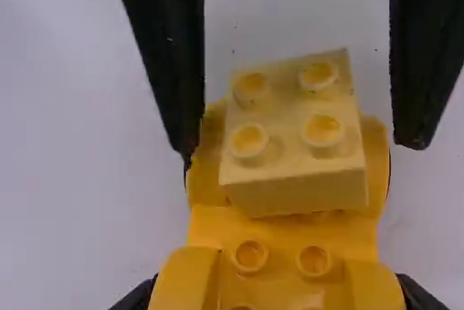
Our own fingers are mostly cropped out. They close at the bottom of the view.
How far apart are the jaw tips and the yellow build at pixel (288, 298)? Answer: 1.1 centimeters
